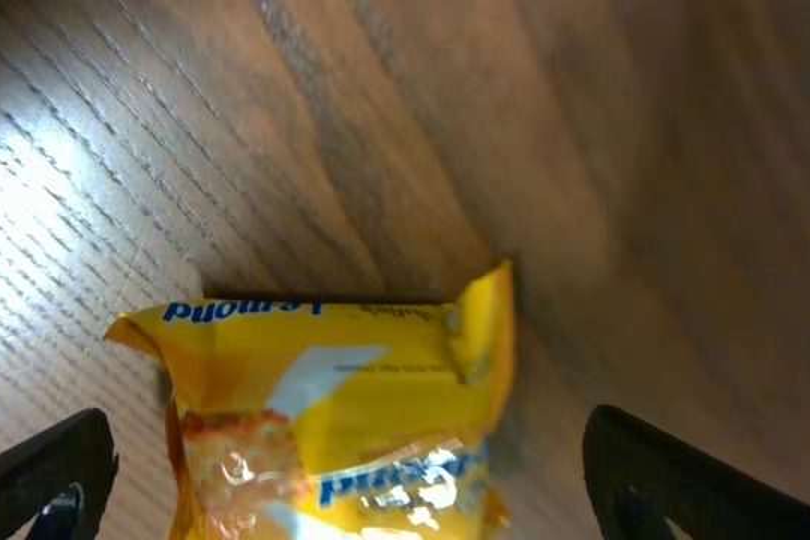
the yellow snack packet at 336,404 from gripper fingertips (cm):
1.9
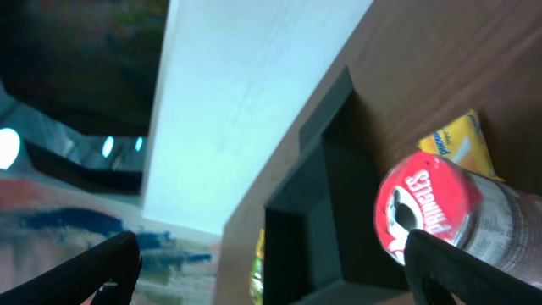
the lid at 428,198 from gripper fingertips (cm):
11.3
